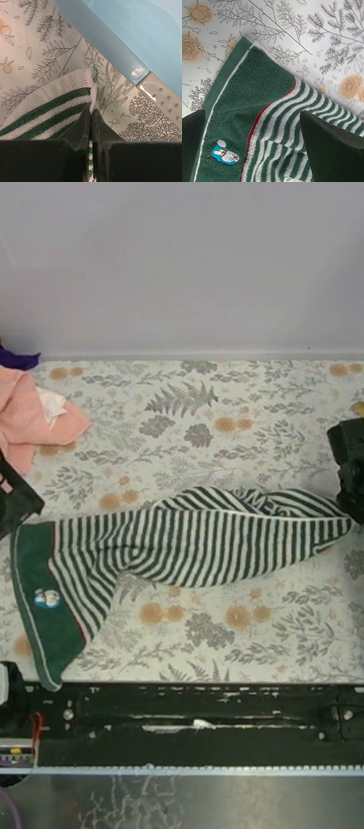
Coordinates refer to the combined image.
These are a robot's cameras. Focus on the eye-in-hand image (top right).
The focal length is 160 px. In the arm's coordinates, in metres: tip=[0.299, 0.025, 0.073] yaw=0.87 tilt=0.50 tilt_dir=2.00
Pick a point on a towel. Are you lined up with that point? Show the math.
Towel: at (256, 87)
Where the gripper would land: (242, 89)
Gap right in the picture: about 0.018 m
Gap up in the picture: about 0.002 m
Picture right, in the arm's axes = (cos(yaw), sin(yaw)) = (cos(0.87), sin(0.87)) = (0.645, 0.764)
Picture up, in the arm's axes = (-sin(yaw), cos(yaw)) = (-0.764, 0.645)
Move = gap right * picture right + gap up * picture up = 0.018 * (0.645, 0.764) + 0.002 * (-0.764, 0.645) = (0.010, 0.015) m
New position = tip + move = (0.299, 0.025) + (0.010, 0.015) = (0.309, 0.040) m
Distance to move = sqrt(0.010^2 + 0.015^2) = 0.018 m
Lined up (within 0.02 m)? 0.018 < 0.02, so yes
